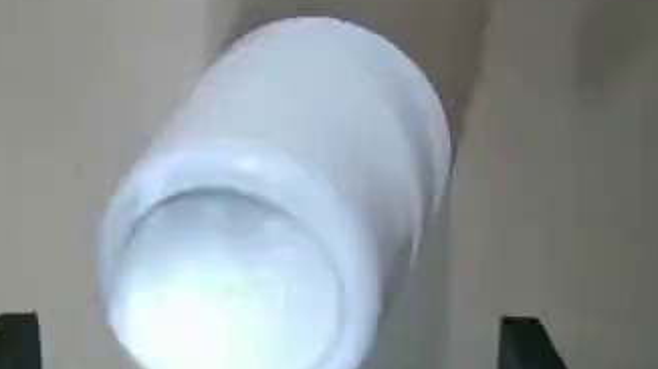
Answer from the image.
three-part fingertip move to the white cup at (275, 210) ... right 0.2 cm, then up 3.0 cm, then back 1.7 cm
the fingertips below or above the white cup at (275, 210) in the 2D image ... below
